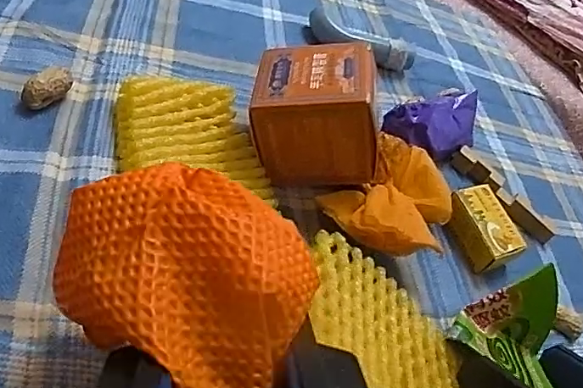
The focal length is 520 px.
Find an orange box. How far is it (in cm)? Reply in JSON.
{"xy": [312, 122], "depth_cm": 19.9}
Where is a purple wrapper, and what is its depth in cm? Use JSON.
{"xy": [440, 126], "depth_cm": 26.2}
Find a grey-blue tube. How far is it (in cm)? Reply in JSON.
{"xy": [393, 53], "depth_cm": 31.5}
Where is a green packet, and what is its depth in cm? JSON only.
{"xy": [506, 324], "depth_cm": 19.2}
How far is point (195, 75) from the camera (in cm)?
26.2
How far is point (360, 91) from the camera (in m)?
0.19
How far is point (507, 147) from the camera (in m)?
0.32
